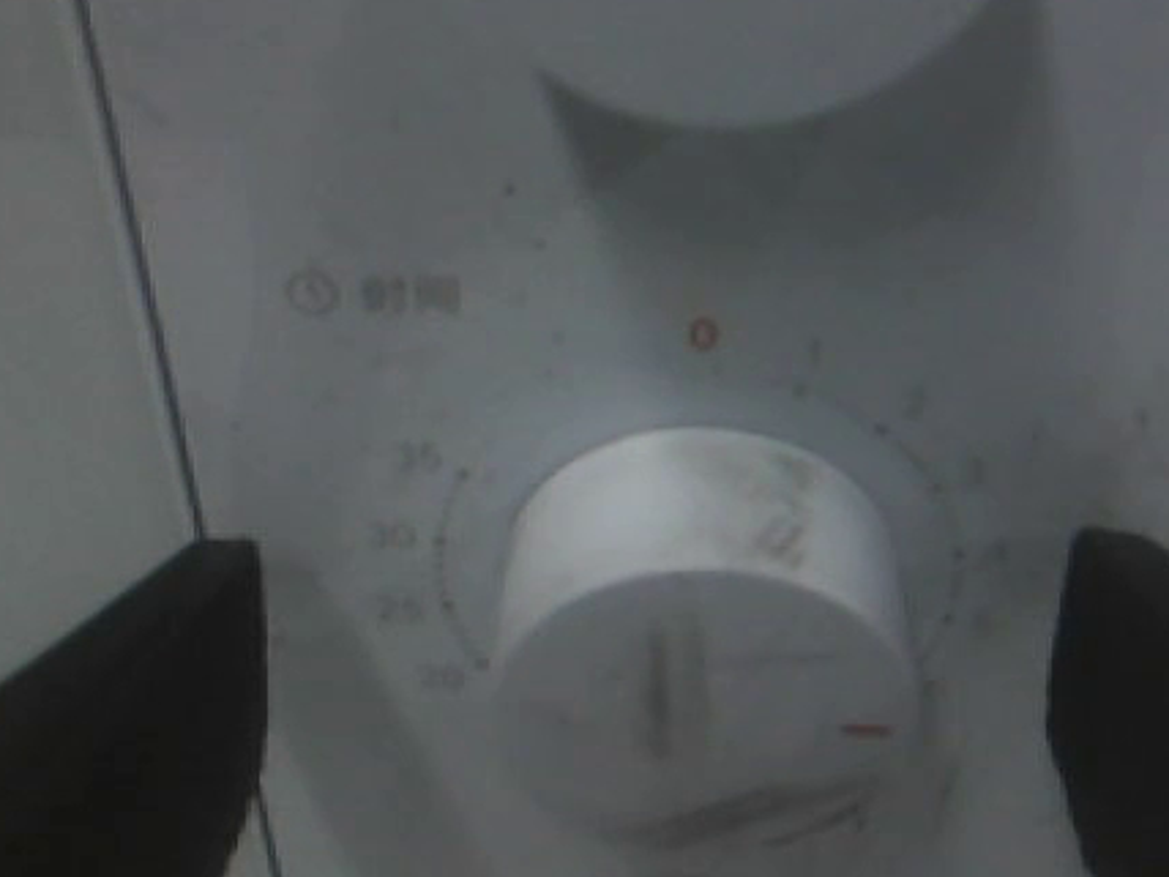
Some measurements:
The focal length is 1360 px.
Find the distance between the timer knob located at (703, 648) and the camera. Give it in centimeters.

around 11.2 cm

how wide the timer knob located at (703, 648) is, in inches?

around 1.4 in

